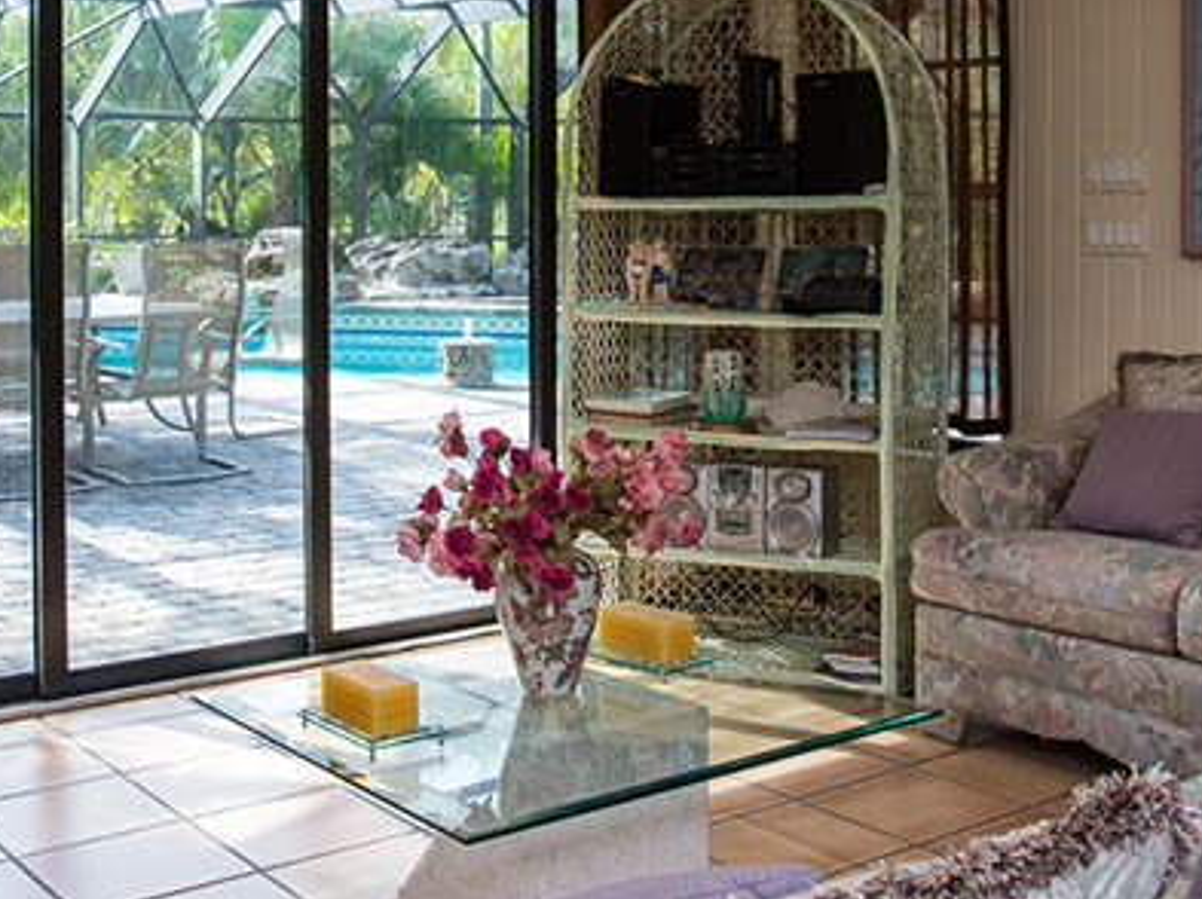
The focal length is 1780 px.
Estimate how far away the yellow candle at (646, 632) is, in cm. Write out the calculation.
Opposite edges: (597, 627), (697, 647)
True size ≈ 20.2 cm
Size in the image = √((697 - 597)² + (647 - 627)²) = 102 px
Distance from the camera = focal length · true size / size in the image = 1780 · 20.2 / 102 = 352.5 cm
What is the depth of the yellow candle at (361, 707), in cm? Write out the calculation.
Opposite edges: (314, 702), (419, 702)
True size ≈ 17.4 cm
Size in the image = 419 - 314 = 105 px
Distance from the camera = focal length · true size / size in the image = 1780 · 17.4 / 105 = 295.0 cm
